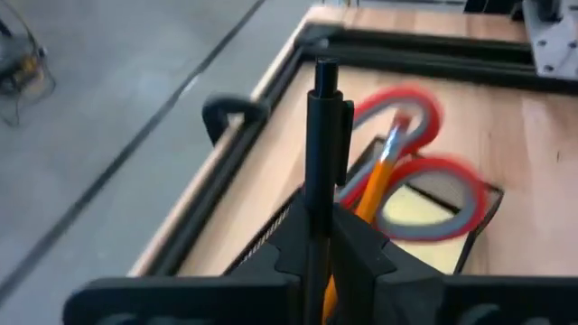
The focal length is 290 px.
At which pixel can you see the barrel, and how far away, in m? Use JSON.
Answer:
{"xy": [320, 203], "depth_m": 0.098}

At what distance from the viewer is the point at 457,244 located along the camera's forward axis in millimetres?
235

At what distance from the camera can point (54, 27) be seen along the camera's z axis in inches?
103.64

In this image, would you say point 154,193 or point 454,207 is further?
point 154,193

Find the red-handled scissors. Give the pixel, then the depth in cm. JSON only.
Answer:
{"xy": [433, 163], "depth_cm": 12.1}

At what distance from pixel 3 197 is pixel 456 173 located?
6.642 feet

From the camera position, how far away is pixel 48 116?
1.82 m

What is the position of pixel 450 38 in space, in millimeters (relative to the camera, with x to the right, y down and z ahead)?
(217, -174, 396)

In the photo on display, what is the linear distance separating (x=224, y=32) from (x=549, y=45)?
230.3cm

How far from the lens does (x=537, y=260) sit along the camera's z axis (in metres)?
0.23

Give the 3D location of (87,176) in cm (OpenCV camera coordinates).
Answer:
(-105.4, 5.7, 149.3)

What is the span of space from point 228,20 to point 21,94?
5.222 ft

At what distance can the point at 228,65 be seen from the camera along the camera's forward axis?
6.552 ft

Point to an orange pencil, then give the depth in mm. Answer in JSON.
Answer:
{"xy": [377, 184], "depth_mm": 123}

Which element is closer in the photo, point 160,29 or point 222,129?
point 222,129

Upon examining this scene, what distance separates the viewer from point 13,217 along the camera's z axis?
137.6cm

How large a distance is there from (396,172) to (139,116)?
1.91 m

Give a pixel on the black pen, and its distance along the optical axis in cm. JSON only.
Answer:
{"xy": [322, 143], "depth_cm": 9.2}

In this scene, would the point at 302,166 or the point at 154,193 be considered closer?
the point at 302,166

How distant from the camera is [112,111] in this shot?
5.920 feet

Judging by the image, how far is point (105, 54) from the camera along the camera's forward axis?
88.81 inches
